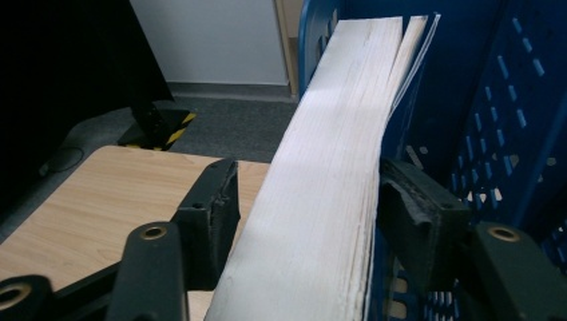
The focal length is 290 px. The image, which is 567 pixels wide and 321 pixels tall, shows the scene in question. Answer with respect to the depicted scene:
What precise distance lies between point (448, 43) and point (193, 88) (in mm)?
1728

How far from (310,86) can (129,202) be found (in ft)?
1.33

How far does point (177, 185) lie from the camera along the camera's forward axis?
43.5 cm

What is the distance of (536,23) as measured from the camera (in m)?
0.11

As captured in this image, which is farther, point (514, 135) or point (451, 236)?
point (514, 135)

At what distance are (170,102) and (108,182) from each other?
1412 mm

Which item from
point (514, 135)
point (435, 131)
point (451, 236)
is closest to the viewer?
point (451, 236)

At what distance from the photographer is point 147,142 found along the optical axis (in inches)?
59.01

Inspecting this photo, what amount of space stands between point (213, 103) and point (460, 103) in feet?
5.23

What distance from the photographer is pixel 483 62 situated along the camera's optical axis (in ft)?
0.54

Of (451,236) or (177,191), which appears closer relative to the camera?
(451,236)

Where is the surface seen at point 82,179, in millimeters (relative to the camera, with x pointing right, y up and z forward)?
(-333, -33, 479)

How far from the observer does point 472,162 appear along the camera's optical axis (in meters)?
0.17

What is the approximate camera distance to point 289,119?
4.757ft

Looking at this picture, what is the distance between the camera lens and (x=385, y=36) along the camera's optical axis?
0.422 ft

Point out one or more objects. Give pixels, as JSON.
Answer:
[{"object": "book", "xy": [334, 153]}]

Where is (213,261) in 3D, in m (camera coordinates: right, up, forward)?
(-0.017, -0.025, 0.070)

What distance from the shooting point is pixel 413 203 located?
0.07 meters
